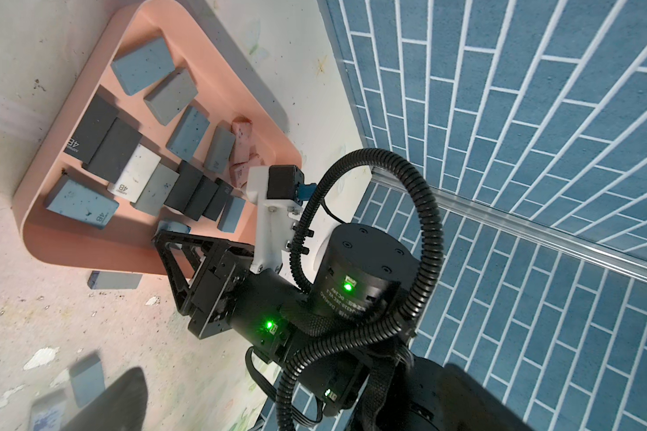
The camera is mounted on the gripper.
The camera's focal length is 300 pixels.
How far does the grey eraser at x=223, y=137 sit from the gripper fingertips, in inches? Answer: 10.3
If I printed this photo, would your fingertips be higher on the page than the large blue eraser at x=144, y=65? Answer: no
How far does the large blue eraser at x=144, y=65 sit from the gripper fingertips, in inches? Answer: 9.1
